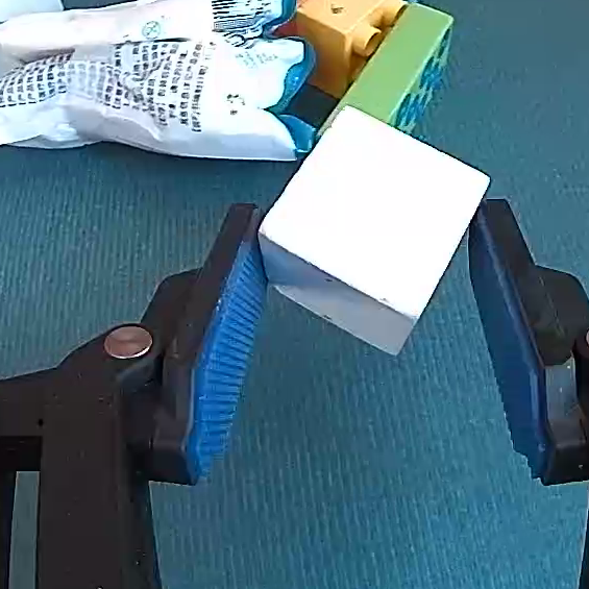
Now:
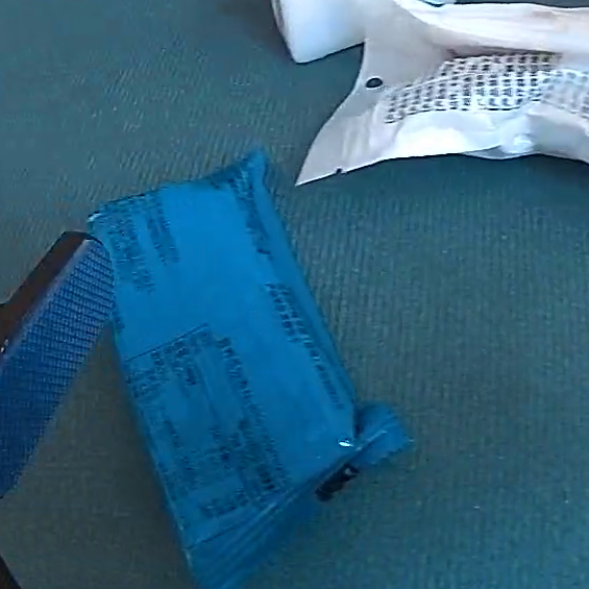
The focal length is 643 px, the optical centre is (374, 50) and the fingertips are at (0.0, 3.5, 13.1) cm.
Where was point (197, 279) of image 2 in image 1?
out of view
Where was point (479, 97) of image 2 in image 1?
[19, 94]
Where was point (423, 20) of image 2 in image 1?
out of view
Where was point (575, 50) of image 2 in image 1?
[89, 44]
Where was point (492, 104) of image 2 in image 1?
[30, 99]
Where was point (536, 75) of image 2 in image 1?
[60, 70]
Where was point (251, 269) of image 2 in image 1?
out of view
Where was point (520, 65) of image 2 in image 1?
[56, 63]
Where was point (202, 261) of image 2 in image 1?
out of view
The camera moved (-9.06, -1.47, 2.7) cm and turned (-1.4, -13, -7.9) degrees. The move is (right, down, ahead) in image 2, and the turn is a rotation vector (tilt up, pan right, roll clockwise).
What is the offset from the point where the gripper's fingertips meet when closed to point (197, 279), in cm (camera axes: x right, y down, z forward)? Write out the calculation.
Match in image 1: out of view, so can't triangulate
Depth: about 13.5 cm
Right of the camera: about -4.0 cm
Down from the camera: about 5.2 cm
Offset = (right, down, depth) - fingertips = (-4.0, 5.2, 13.5) - (0.0, 3.5, 13.1) = (-4.0, 1.7, 0.4) cm
Between the fingers? maybe
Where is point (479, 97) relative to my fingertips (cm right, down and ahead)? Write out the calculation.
Match in image 1: (19, 94)
Lens distortion: too large to triangulate
Depth: about 15.5 cm
Right of the camera = (x - centre x) * depth / focal length = (479 - 374) * 15.5 / 643 = 2.5 cm
Down from the camera = (y - centre y) * depth / focal length = (97 - 50) * 15.5 / 643 = 1.1 cm
Offset = (right, down, depth) - fingertips = (2.5, 1.1, 15.5) - (0.0, 3.5, 13.1) = (2.5, -2.4, 2.4) cm
Between the fingers? no
